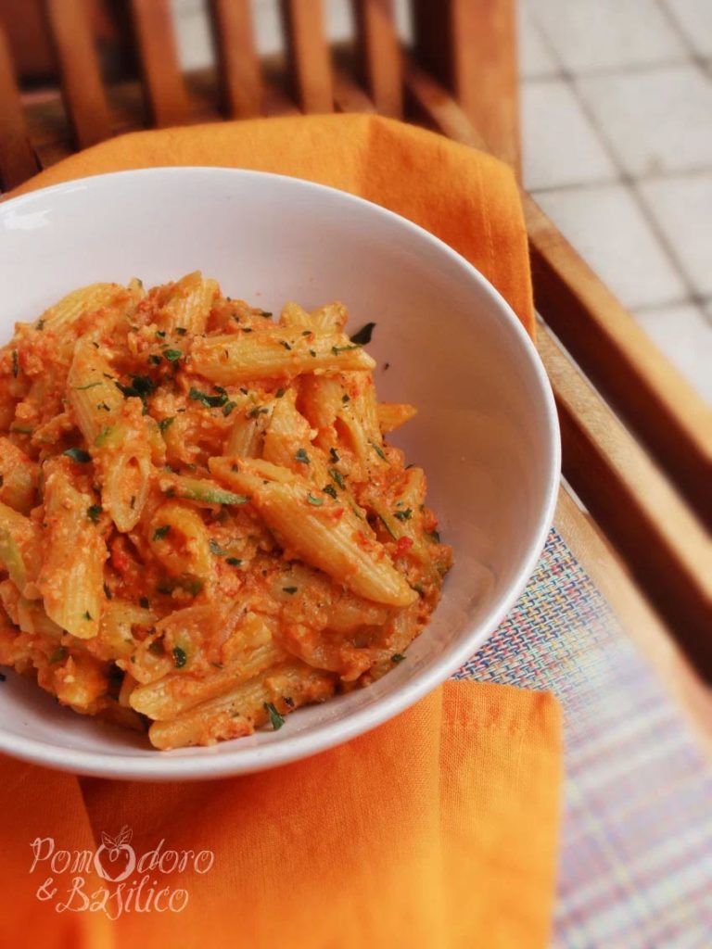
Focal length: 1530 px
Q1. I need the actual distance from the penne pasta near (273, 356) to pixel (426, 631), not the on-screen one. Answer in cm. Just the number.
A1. 8.8

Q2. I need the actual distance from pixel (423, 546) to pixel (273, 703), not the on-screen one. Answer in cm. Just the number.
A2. 6.5

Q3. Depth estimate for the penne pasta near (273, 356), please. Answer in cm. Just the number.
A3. 42.9

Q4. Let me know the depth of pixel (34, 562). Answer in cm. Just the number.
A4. 40.1

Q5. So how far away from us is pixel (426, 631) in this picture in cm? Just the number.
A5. 42.3

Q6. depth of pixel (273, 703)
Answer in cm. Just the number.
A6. 40.4

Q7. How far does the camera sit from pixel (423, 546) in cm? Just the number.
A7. 43.4

